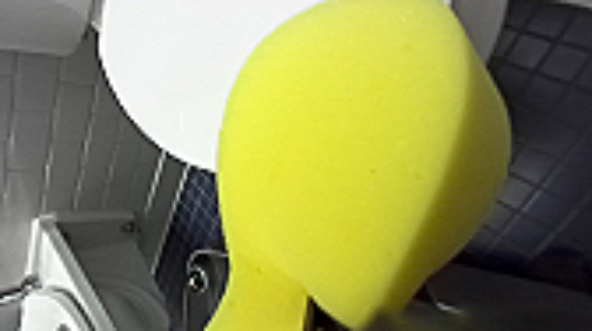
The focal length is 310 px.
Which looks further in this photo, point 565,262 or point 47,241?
point 47,241

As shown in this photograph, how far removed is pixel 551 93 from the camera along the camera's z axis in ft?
1.644

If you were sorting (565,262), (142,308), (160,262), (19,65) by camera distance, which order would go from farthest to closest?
(160,262) > (142,308) > (19,65) > (565,262)

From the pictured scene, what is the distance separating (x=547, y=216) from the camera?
50.9cm

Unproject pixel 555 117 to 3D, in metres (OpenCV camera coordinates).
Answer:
(0.438, -0.082, 0.499)

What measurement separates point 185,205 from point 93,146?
0.367 m

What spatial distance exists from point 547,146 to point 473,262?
0.788 feet

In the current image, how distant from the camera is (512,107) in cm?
53.4

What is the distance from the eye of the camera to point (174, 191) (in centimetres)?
111.7

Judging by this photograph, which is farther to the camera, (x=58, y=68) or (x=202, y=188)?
(x=202, y=188)

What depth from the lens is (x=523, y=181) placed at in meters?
0.527

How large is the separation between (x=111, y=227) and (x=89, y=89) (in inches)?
18.05

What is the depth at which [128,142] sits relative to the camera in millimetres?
932

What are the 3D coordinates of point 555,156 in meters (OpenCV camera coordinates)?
(0.439, -0.019, 0.501)

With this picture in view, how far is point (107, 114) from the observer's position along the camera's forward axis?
85.1 centimetres

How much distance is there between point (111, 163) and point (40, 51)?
43.4cm

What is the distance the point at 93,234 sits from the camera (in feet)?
3.202
